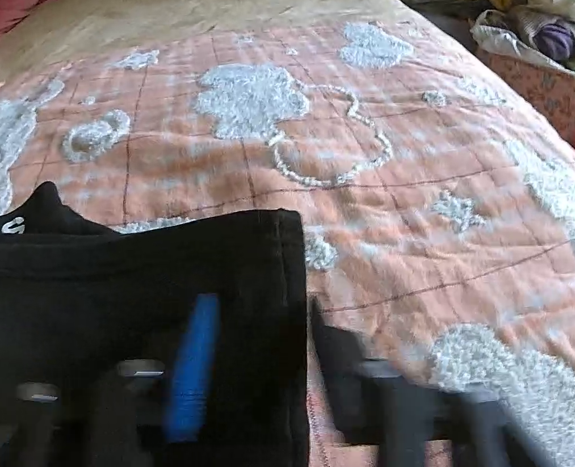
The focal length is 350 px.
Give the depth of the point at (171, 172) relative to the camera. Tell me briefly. The depth of the point at (171, 172) is 21.0 cm.
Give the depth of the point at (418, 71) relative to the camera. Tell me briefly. The depth of the point at (418, 71) is 30.5 cm.
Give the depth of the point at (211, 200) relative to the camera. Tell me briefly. The depth of the point at (211, 200) is 19.4 cm.
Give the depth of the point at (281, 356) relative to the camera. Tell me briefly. The depth of the point at (281, 356) is 11.3 cm.
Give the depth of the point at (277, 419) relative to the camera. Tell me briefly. The depth of the point at (277, 419) is 10.3 cm.
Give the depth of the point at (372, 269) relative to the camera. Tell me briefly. The depth of the point at (372, 269) is 16.4 cm.
